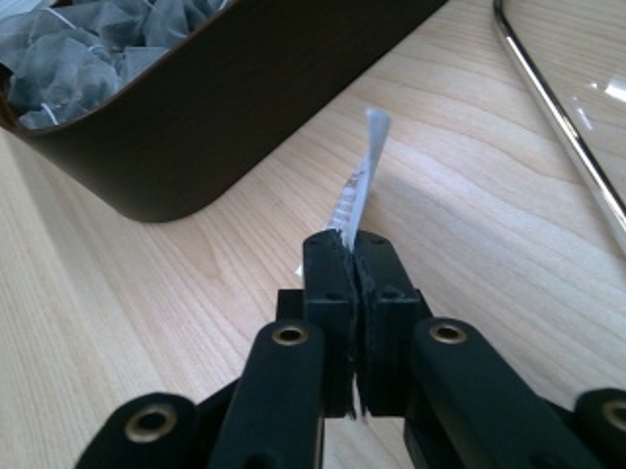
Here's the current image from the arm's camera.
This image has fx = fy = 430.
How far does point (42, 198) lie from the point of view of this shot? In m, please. about 0.226 meters
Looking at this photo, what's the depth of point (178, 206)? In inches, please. about 7.1 inches
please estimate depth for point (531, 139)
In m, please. about 0.154 meters
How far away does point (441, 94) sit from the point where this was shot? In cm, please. about 17.6 centimeters
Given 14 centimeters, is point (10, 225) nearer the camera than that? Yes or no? no
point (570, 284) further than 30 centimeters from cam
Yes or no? no
